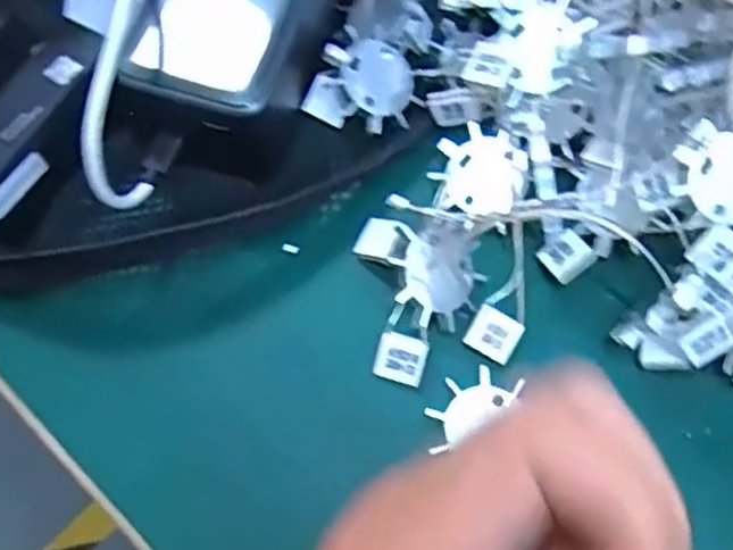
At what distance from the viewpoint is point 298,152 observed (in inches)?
11.87

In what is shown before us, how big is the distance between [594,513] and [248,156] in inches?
7.78

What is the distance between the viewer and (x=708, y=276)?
25.6 cm

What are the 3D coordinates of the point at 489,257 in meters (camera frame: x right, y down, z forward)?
(0.045, -0.006, 0.286)

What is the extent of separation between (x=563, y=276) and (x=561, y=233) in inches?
0.65

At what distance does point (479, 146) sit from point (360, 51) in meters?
0.056

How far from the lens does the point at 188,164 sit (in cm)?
28.5

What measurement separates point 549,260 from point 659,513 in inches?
5.86

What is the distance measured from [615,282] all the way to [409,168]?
0.086 m

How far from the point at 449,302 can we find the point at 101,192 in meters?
0.119

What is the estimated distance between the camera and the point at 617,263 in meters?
0.282

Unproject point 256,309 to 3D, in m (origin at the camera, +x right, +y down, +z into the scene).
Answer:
(-0.040, 0.013, 0.290)

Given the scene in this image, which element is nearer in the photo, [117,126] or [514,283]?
[514,283]

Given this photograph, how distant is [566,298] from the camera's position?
0.923 ft

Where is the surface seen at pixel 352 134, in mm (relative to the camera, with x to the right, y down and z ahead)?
(-5, -55, 308)

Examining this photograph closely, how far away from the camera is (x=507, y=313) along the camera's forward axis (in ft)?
0.892

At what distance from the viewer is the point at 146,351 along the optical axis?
0.952 feet

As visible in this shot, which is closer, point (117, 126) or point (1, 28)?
point (1, 28)

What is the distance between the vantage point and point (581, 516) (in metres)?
0.139

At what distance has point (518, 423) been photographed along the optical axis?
0.466ft
